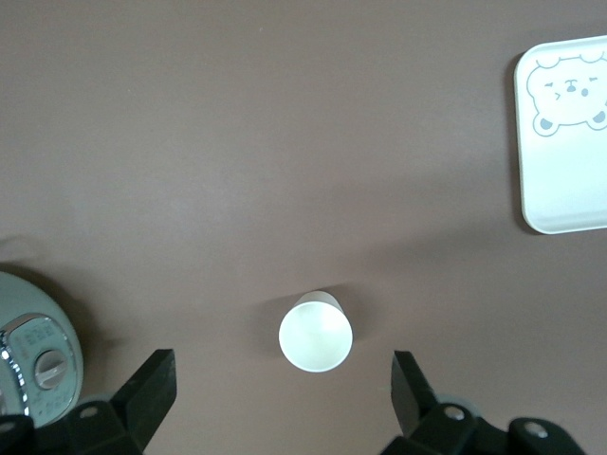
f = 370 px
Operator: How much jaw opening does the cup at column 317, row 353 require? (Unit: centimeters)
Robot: 7.5
